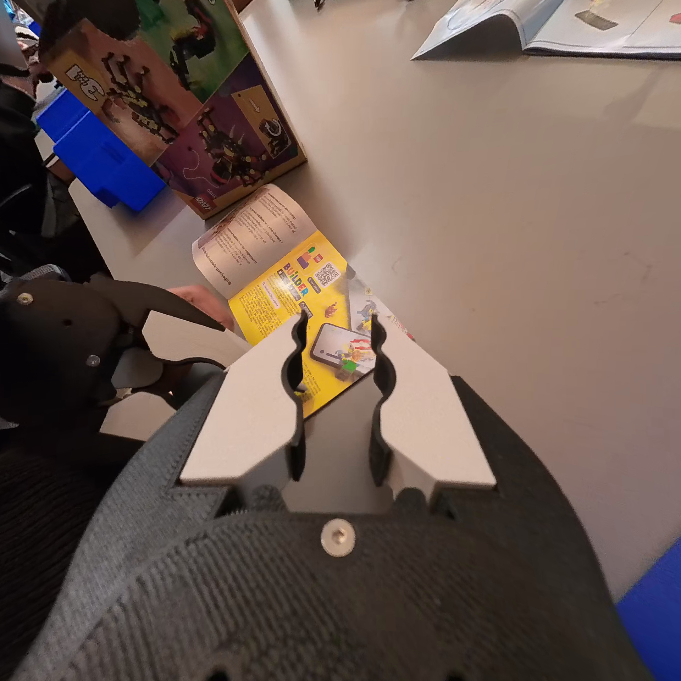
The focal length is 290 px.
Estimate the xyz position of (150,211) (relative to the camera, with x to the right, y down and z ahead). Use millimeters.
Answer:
(-266, -180, 399)

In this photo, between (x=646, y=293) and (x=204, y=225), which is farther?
(x=204, y=225)

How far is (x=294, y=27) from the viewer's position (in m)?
0.463

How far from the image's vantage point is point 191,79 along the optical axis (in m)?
0.233

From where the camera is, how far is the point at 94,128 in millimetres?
327

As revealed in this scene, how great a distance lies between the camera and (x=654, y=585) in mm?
111

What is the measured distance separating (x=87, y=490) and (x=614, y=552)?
0.981 ft

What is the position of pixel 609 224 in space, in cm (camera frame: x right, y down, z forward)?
(16.0, -6.9, 17.0)

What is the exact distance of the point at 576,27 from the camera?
232 millimetres

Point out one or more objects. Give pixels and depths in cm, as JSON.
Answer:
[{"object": "grey table", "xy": [497, 221], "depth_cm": 19.8}, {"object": "blue bin", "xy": [99, 158], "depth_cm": 34.7}, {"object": "printed set box", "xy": [177, 103], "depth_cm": 24.3}]

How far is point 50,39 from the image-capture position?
20.0cm

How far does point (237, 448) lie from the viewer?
2.71 inches

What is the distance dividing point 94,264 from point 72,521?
1.072 m

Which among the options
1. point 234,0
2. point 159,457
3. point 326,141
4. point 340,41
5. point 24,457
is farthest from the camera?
point 234,0

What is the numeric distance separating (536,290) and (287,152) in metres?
0.267

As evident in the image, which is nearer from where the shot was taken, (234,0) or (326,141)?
(326,141)

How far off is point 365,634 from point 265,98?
1.122ft

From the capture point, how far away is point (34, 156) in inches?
29.90
